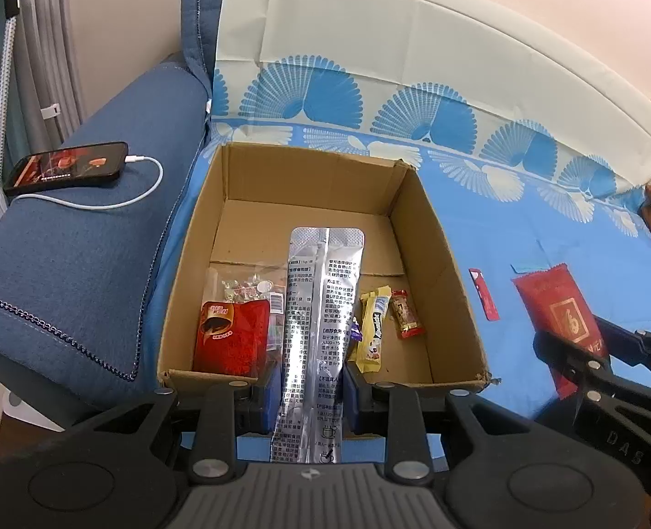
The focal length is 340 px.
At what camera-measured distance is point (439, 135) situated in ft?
2.463

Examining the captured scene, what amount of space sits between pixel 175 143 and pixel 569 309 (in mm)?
521

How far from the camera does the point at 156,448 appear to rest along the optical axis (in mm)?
63

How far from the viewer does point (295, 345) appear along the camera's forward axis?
0.152 meters

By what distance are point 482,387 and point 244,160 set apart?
0.408 meters

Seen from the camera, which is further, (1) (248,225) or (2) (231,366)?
(1) (248,225)

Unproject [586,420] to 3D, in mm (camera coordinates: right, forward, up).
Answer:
(110, 99, -62)

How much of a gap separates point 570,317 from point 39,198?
47.9cm

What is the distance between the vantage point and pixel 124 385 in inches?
10.64

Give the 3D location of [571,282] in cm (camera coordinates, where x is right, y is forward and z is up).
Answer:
(16.1, 18.0, -0.9)

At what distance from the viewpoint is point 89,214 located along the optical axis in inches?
11.19

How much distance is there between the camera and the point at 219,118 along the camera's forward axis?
0.667 m

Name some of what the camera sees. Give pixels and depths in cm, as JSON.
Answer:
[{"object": "blue sheet", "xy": [529, 236], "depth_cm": 63.1}, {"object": "long silver sachet", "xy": [322, 319], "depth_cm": 15.6}, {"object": "cardboard box", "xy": [451, 301], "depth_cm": 34.7}]

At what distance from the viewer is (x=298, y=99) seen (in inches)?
26.68

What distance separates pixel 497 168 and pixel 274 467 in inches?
36.01

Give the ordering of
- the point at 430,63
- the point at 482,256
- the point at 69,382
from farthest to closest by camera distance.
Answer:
the point at 430,63 → the point at 482,256 → the point at 69,382

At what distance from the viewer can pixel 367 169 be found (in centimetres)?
48.1

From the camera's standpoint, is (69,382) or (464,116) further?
(464,116)
